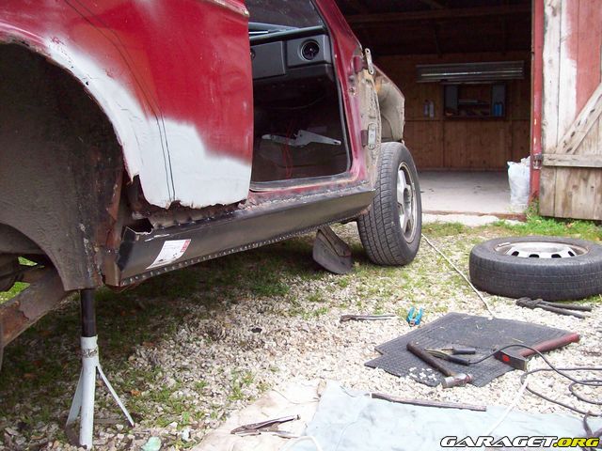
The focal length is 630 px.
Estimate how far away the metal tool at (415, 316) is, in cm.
208.8
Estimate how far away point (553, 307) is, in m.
2.168
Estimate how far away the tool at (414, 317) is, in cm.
208.8
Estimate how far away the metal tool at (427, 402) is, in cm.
144.5
